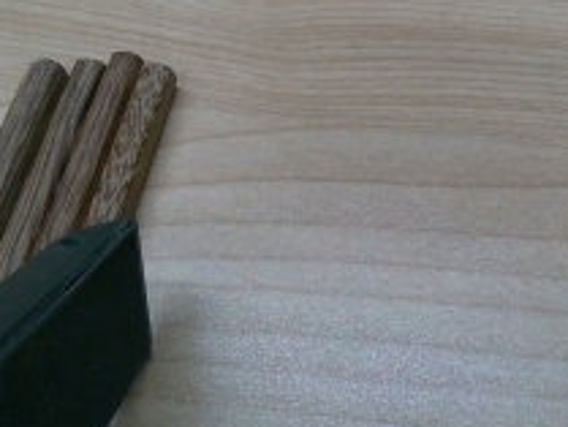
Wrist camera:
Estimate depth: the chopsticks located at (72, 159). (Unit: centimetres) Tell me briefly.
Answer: The chopsticks located at (72, 159) lies at roughly 11.3cm from the camera.
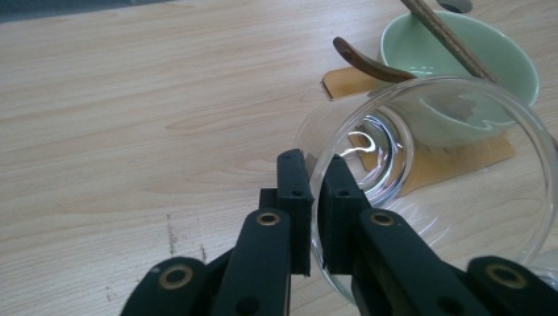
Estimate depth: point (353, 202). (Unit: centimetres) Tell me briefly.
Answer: Point (353, 202) lies at roughly 8.0cm from the camera.
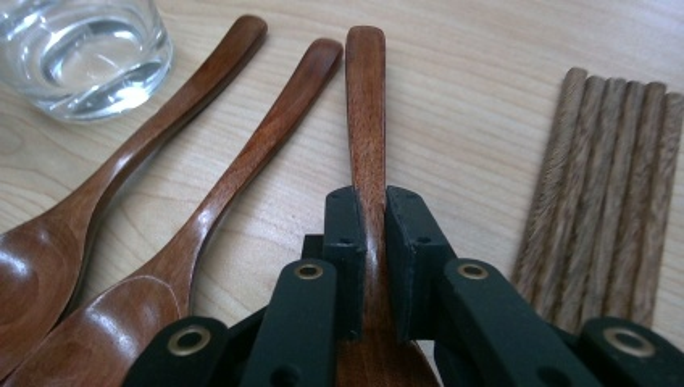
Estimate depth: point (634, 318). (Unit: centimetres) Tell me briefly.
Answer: Point (634, 318) lies at roughly 10.2cm from the camera.
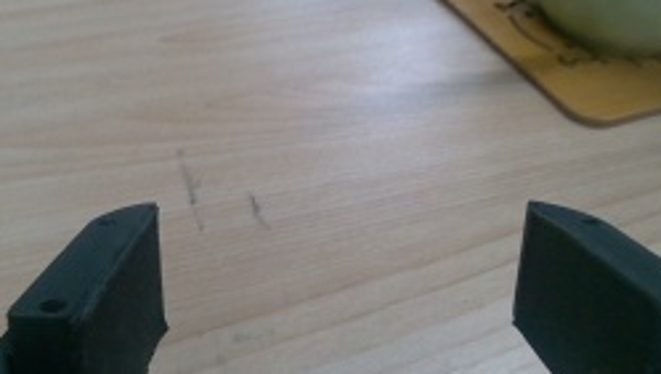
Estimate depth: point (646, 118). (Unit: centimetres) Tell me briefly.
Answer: Point (646, 118) lies at roughly 27.1cm from the camera.
